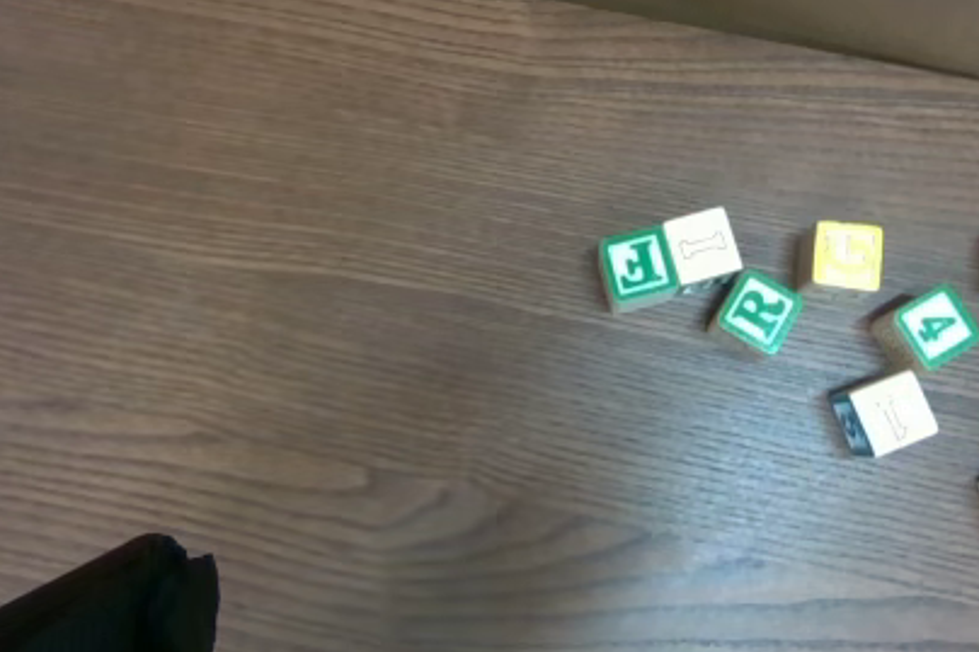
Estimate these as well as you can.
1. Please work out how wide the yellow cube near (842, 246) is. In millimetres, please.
Probably around 35 mm.
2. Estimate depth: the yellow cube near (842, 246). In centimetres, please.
35.6 cm, roughly.
